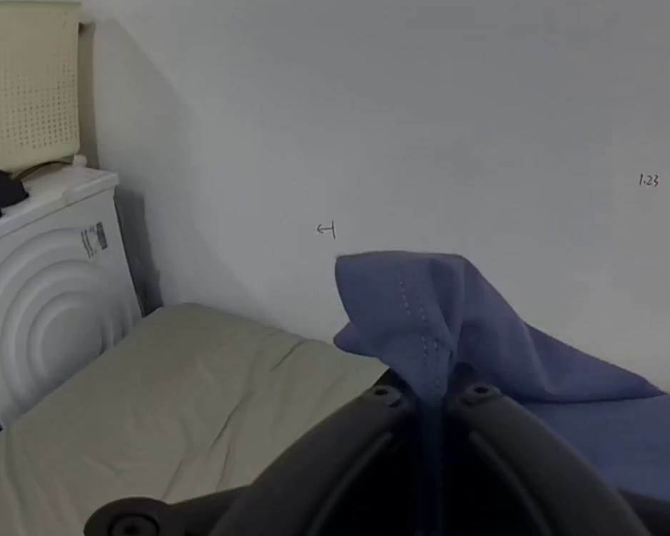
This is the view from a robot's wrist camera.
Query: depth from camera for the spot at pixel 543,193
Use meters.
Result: 0.665 meters
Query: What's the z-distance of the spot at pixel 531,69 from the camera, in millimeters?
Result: 579 millimeters
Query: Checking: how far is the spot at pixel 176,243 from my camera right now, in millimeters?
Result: 1162 millimeters
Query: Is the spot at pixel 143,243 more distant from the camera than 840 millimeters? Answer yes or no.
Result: yes
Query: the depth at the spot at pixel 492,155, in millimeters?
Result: 677 millimeters
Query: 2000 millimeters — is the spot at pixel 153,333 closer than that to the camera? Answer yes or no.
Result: yes
